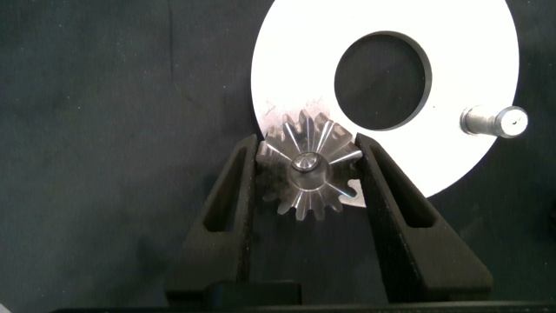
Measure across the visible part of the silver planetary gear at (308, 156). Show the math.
Real span ≈ 4.1 cm
Edge pixels: (299, 219), (314, 119)
Span in pixels = √((314 − 299)² + (219 − 119)²) = 101 px
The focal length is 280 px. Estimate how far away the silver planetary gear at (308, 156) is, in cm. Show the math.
Distance = focal length × real span / span in pixels = 280 × 4.1 / 101 = 11.4 cm
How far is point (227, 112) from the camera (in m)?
0.15
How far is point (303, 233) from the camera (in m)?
0.17
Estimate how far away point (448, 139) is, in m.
0.15
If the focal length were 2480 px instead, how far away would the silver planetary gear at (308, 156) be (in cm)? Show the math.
Distance = focal length × real span / span in pixels = 2480 × 4.1 / 101 = 100.7 cm
